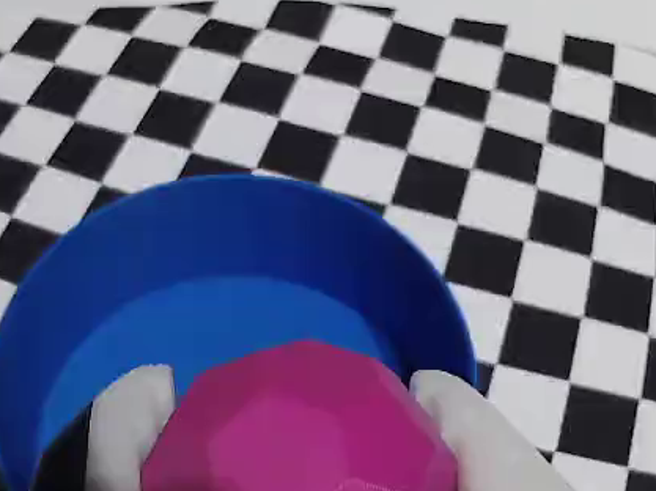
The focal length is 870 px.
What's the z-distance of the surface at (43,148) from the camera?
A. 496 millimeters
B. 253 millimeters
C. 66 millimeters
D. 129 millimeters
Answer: B.
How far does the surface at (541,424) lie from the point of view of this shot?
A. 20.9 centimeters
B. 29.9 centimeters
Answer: A.
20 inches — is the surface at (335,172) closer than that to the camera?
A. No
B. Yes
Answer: B.
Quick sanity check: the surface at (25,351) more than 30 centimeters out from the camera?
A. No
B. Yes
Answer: A.
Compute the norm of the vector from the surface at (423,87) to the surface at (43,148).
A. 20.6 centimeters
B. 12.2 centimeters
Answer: B.
